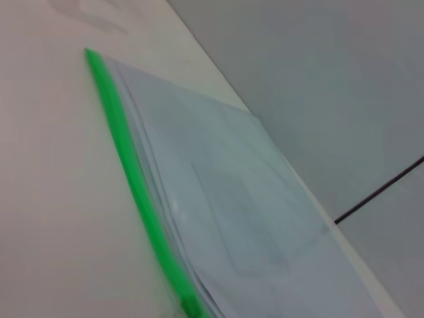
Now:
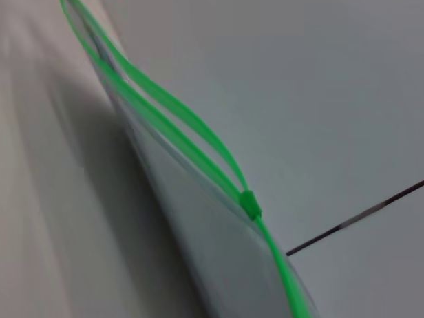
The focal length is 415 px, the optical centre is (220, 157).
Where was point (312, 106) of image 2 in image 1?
[380, 40]
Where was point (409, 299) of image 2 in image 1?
out of view
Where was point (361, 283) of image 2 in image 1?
out of view
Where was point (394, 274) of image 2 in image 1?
out of view
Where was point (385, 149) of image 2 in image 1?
out of view
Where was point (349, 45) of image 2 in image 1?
out of view
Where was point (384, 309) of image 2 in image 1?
out of view
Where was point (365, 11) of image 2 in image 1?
out of view
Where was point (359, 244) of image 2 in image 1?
out of view
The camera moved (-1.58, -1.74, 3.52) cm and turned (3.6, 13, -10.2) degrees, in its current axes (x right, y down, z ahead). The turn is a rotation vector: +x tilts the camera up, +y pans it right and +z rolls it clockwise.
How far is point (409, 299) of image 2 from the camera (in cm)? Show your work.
Match in image 1: out of view, so can't triangulate
Estimated depth ~ 39.4 cm
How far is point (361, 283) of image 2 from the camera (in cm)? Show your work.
Match in image 1: out of view, so can't triangulate
Estimated depth ~ 40.7 cm
